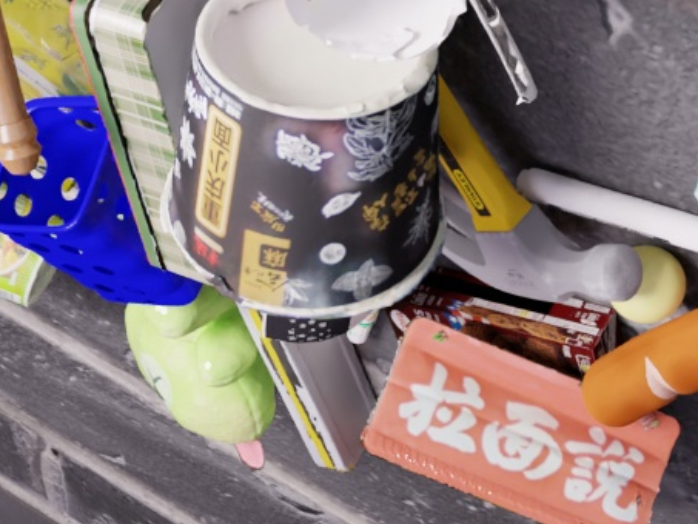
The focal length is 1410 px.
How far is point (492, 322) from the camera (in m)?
0.823
